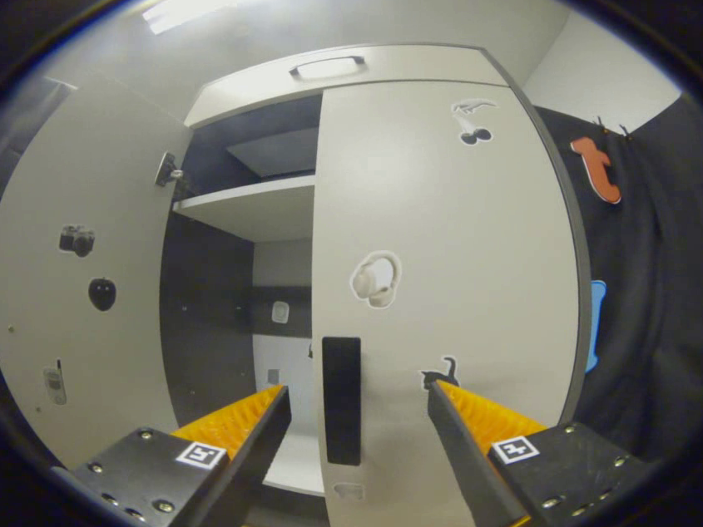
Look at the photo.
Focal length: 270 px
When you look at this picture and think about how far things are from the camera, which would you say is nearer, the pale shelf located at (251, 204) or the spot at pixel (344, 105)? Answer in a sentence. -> In the comparison between the pale shelf located at (251, 204) and the spot at pixel (344, 105), the closer to the camera is the spot at pixel (344, 105).
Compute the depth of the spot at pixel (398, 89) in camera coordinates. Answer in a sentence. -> Seen from the camera, the spot at pixel (398, 89) lies at a depth of 26.1 centimeters.
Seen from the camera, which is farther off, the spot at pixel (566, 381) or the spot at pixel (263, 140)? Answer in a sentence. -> In this photo, of the spot at pixel (566, 381) and the spot at pixel (263, 140), the more distant one is the spot at pixel (263, 140).
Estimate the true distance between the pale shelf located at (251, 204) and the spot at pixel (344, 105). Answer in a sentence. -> A straight line from the pale shelf located at (251, 204) to the spot at pixel (344, 105) would be 19.1 centimeters long.
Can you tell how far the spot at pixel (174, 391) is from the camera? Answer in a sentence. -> The range from the camera to the spot at pixel (174, 391) is 27.3 centimeters.
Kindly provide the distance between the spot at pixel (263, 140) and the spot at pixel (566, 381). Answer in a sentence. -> The straight-line distance between the spot at pixel (263, 140) and the spot at pixel (566, 381) is 57.9 centimeters.
